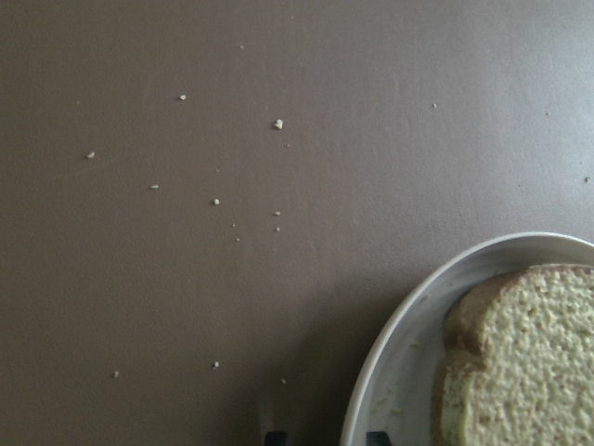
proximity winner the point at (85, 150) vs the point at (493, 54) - the point at (85, 150)
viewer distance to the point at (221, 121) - 17.3 centimeters
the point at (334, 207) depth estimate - 18.5 centimeters
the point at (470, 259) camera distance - 17.2 centimeters
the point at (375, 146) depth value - 19.7 centimeters
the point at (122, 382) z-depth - 14.8 centimeters
